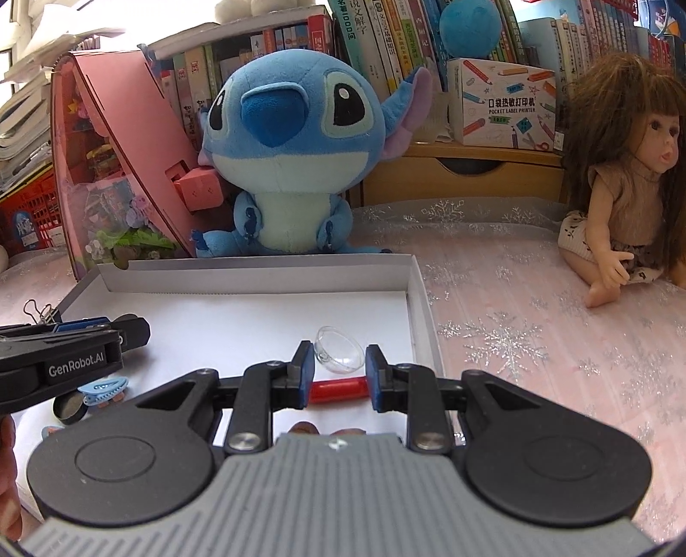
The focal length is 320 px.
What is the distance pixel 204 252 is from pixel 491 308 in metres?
0.227

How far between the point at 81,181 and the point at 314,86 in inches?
9.76

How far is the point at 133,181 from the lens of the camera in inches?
8.63

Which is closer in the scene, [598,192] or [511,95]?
[598,192]

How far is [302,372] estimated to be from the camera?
0.101m

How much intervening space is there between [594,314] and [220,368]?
283mm

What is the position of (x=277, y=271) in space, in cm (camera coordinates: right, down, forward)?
(-4.6, -0.1, 23.4)

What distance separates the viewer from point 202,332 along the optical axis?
0.216 metres

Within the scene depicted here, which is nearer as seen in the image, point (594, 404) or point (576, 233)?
point (594, 404)

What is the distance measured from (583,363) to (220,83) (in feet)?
1.460

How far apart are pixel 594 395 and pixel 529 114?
28.3cm

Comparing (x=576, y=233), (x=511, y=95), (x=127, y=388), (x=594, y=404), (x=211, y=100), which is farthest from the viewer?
(x=211, y=100)

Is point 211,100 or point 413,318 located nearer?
point 413,318

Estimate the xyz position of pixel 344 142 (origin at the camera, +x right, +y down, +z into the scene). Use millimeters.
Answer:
(3, -90, 206)

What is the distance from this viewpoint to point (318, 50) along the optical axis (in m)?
0.257

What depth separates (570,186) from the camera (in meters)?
0.267

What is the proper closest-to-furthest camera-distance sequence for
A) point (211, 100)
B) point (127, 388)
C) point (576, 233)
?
point (127, 388) < point (576, 233) < point (211, 100)

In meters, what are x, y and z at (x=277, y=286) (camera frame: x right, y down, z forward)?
(-0.048, 0.011, 0.241)

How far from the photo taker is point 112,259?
26.4 centimetres

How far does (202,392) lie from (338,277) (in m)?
0.166

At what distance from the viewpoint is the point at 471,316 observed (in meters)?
0.212

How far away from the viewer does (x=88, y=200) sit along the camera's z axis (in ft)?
0.802

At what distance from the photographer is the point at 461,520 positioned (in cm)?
3.5
